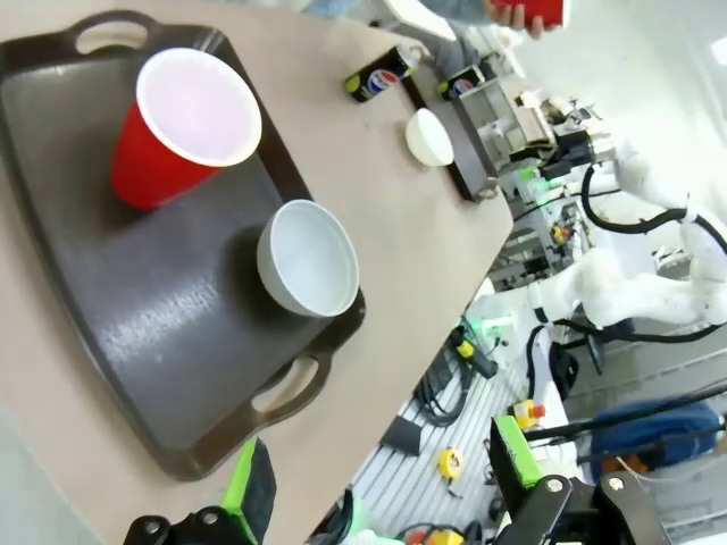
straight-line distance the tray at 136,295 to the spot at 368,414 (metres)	0.278
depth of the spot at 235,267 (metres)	0.359
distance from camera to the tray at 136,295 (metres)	0.278
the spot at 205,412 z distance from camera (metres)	0.295
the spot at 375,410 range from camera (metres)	0.453
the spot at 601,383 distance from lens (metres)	2.874
